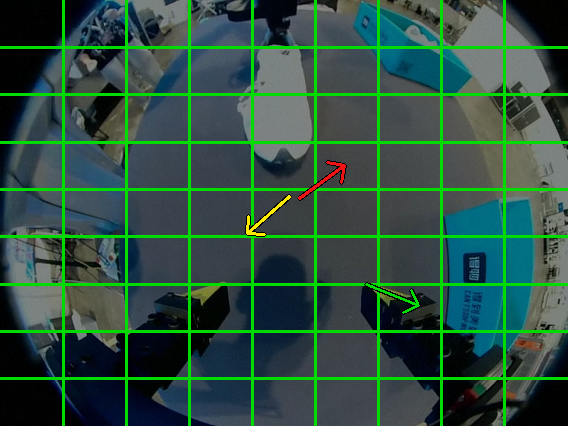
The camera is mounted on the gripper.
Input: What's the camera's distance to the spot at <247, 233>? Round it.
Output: 10 inches
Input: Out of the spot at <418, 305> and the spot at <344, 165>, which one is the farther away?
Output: the spot at <344, 165>
